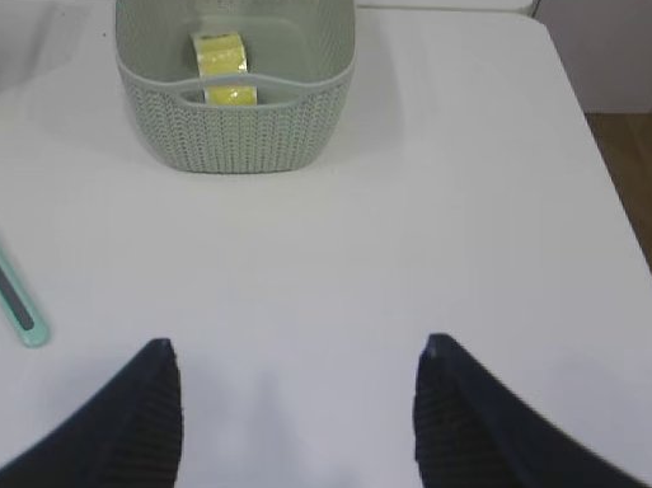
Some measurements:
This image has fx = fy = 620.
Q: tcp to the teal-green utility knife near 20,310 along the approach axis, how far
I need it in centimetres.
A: 21.2 centimetres
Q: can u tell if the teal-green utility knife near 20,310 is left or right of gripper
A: left
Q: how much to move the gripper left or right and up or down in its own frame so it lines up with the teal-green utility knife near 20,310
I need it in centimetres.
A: left by 15.3 centimetres; down by 12.1 centimetres
